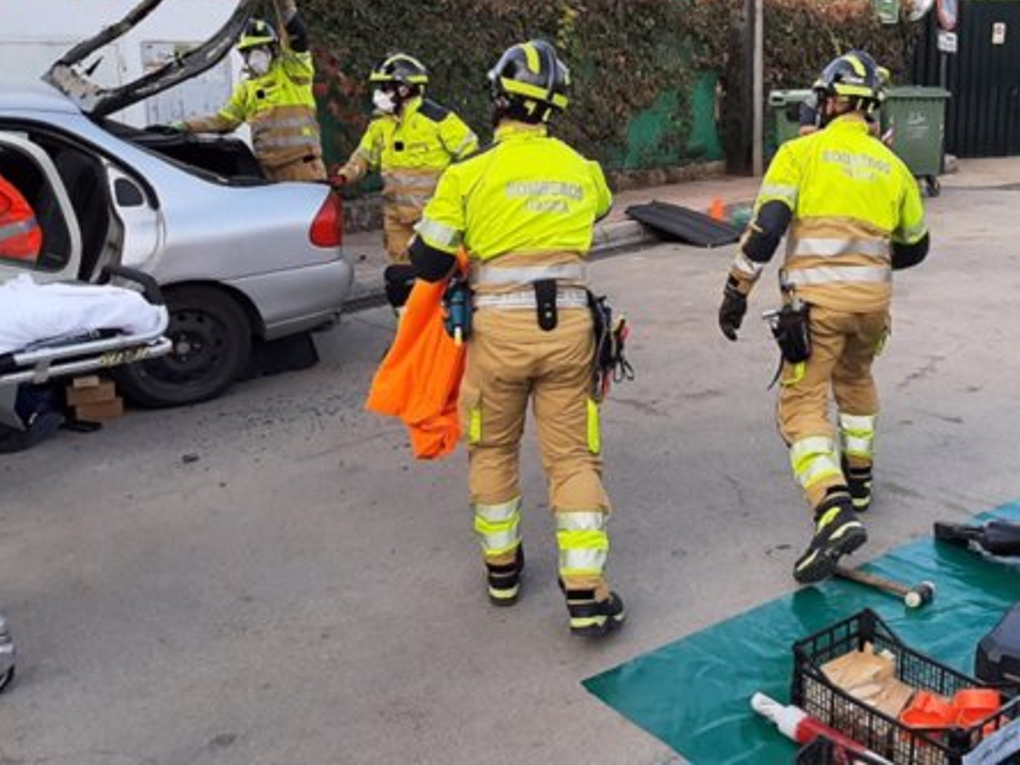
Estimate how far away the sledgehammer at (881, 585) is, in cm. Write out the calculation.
Edge pixels: (835, 577), (935, 597)
Actual size parallel to the image plane: about 34.8 cm
Apparent size = sqrt((935 - 835)^2 + (597 - 577)^2) = 102 px
Focal length: about 1220 px
Depth = focal length * actual size / apparent size = 1220 * 34.8 / 102 = 416.2 cm
